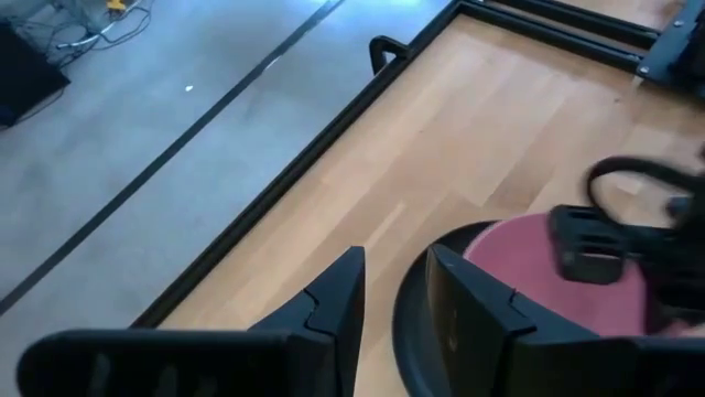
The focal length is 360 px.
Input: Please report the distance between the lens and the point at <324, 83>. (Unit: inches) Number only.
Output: 69.1
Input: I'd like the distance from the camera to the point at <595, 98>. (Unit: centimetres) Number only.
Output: 52.0
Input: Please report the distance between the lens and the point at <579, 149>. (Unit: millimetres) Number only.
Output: 487
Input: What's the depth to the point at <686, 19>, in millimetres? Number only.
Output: 517
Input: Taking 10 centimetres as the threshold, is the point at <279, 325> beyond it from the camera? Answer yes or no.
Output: No
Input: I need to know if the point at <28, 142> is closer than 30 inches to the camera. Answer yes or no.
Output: No
